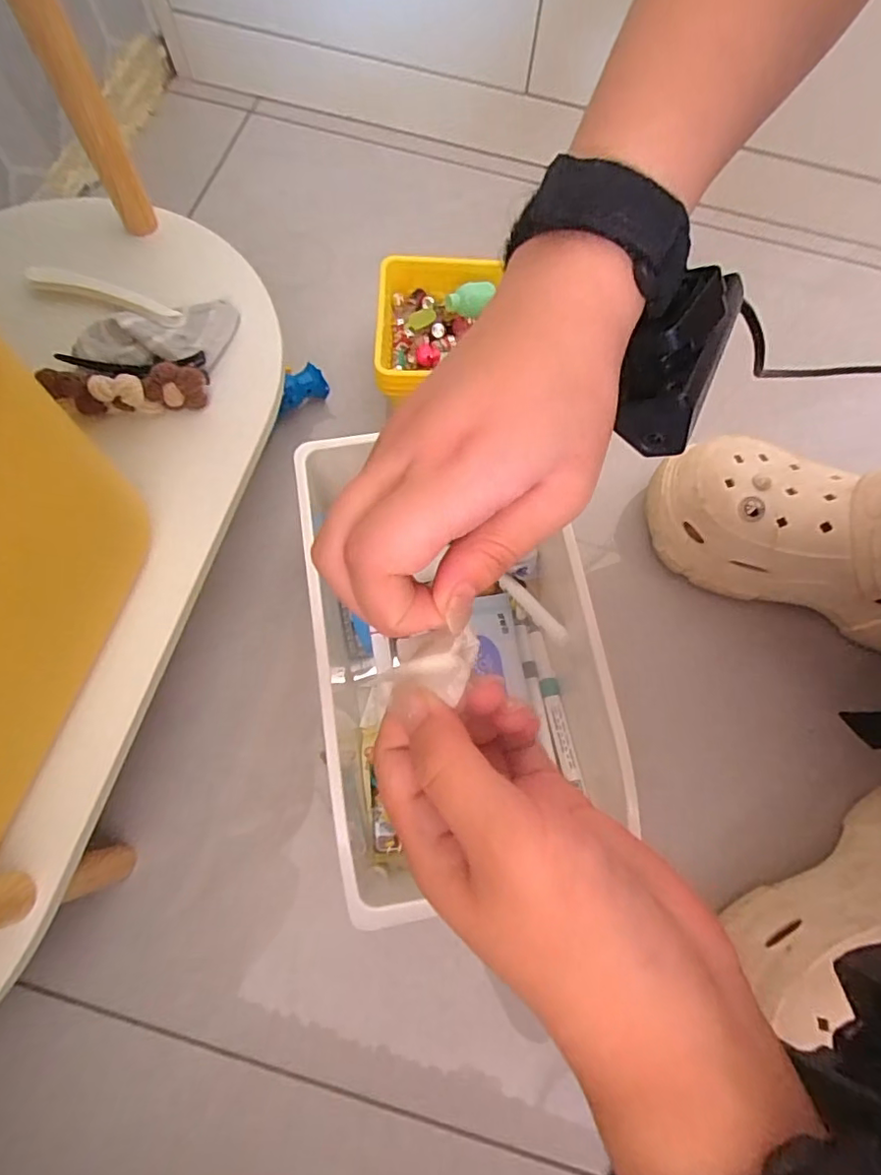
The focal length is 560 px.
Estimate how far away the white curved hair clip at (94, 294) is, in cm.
38.7
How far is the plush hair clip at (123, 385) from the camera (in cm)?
35.3
